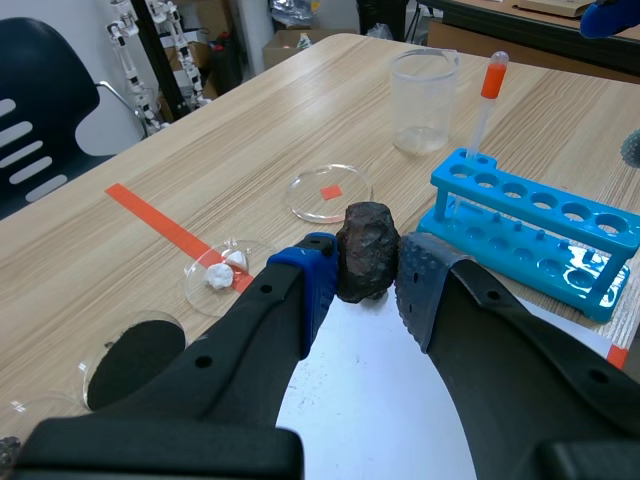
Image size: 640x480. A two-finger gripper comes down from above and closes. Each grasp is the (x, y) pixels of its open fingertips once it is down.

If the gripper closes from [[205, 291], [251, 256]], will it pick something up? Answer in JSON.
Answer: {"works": true}

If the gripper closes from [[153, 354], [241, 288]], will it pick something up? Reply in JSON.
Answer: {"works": false, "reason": "misses"}

